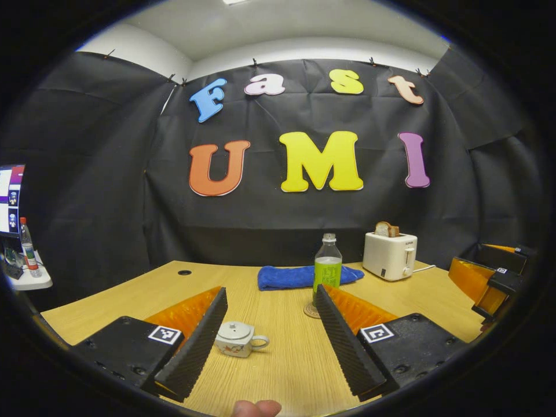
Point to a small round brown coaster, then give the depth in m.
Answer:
[311, 312], 0.350 m

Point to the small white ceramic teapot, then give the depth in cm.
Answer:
(238, 339), 19.2 cm

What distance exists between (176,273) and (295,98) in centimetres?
102.8

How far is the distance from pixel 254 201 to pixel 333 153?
403 mm

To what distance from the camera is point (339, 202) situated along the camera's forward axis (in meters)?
0.705

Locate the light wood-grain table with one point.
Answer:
(282,370)

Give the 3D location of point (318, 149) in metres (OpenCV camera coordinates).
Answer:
(0.170, -0.281, 0.731)

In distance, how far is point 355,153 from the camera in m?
0.705

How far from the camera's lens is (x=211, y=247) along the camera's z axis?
2.491ft

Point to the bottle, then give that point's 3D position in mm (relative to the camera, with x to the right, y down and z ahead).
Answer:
[328, 267], at (99, 130, 333)

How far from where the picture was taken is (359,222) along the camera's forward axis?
685 mm

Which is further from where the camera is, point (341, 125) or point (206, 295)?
point (341, 125)

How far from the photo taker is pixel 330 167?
719mm

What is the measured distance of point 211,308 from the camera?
0.102m

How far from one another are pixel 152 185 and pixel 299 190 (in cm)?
74.3

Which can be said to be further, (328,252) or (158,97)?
(158,97)

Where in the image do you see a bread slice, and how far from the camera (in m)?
(383, 229), 0.556 m

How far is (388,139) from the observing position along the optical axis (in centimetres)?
68.2

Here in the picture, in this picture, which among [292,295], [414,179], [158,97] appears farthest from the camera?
[158,97]

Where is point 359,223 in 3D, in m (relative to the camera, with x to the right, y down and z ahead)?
(0.324, 0.065, 0.685)

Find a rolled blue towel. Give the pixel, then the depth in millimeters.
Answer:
(299,277), 542 millimeters

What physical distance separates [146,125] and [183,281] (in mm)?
963

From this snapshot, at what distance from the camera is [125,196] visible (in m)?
0.679
